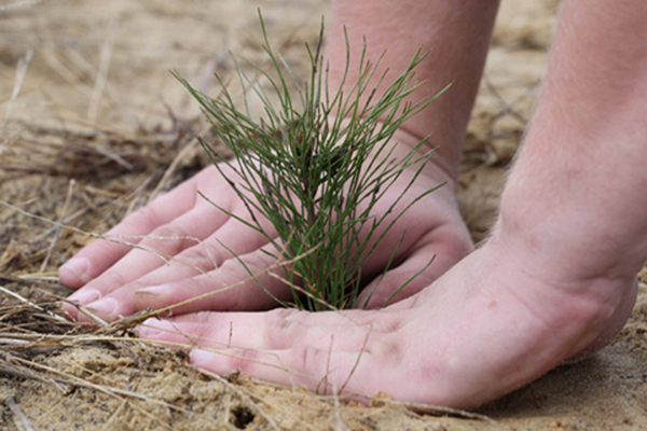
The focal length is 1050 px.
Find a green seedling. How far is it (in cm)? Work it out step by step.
Position in the image: (317, 167)
Opposite edges: (259, 14), (341, 307)
Span in the image = √((341 − 259)² + (307 − 14)²) = 304 px
Actual span ≈ 12.5 cm
Depth = focal length × actual span / span in the image = 1050 × 12.5 / 304 = 43.2 cm
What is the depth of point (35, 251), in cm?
54.8
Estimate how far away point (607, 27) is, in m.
0.37
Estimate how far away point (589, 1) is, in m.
0.38
